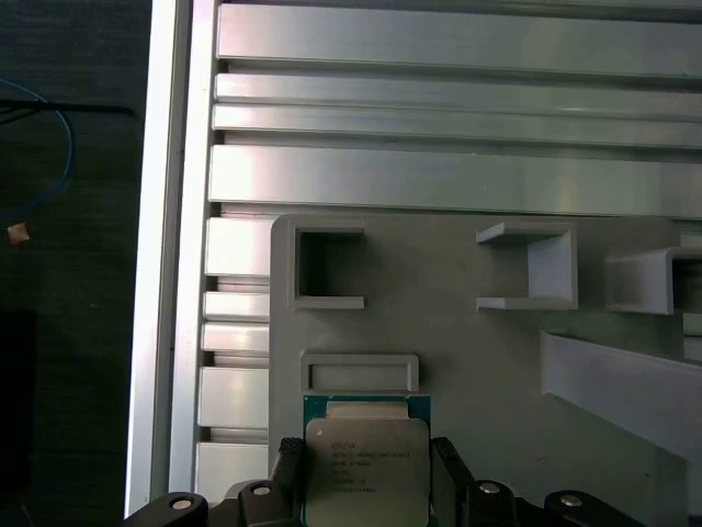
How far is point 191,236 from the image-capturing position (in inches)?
9.11

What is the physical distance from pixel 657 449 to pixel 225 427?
0.745 ft

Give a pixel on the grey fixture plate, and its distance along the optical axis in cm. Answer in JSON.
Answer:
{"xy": [472, 374], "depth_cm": 22.3}

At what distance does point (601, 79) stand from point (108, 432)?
1.222 meters

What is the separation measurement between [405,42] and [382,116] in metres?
0.044

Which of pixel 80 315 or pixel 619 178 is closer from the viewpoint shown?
pixel 619 178

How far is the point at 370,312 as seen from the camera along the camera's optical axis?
223 millimetres

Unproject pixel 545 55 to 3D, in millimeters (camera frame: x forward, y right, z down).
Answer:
(236, 107, -117)

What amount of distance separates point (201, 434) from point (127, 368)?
0.976 m

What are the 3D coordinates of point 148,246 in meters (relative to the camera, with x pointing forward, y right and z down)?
(0.230, -0.108, -0.012)

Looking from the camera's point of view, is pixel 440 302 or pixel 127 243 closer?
pixel 440 302

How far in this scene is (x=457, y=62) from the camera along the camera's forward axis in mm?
236

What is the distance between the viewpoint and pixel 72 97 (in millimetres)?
1101

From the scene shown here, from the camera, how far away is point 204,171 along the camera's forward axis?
23.3cm

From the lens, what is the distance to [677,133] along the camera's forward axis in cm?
23.6

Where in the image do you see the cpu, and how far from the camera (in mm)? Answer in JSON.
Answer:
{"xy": [368, 475], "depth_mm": 140}

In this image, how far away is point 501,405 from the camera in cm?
22.3

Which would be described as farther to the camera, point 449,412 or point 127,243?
point 127,243

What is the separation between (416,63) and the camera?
0.236m
